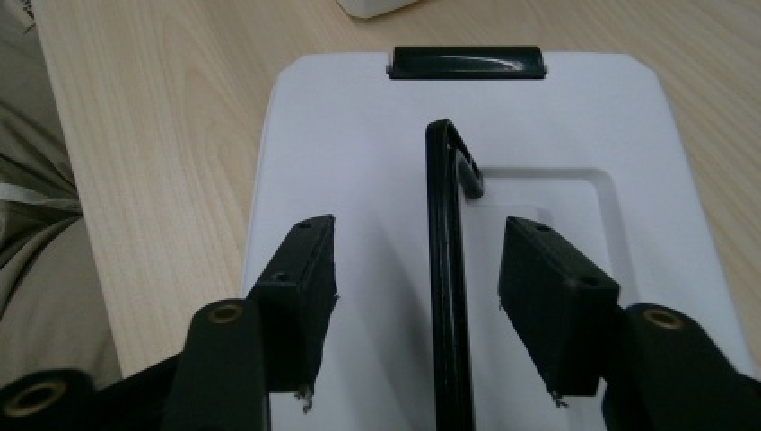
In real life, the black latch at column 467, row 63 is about 7 centimetres long.
